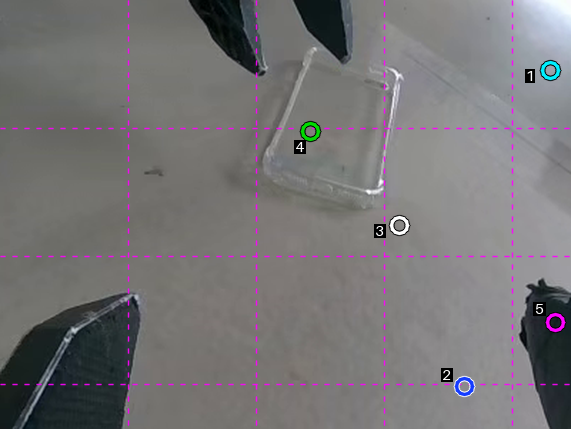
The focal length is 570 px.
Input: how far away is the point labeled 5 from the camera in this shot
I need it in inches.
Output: Depth: 3.6 inches.
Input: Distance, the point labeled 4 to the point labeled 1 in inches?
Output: Just about 8.7 inches.
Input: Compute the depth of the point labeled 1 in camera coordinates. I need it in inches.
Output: The point labeled 1 sits about 16.8 inches away.
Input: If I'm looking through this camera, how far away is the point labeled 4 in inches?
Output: Its depth is about 12.4 inches.
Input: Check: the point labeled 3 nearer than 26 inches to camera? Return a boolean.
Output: true
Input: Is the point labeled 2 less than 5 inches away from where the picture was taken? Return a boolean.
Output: false
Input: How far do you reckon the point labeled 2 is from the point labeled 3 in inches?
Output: It's about 3.4 inches.
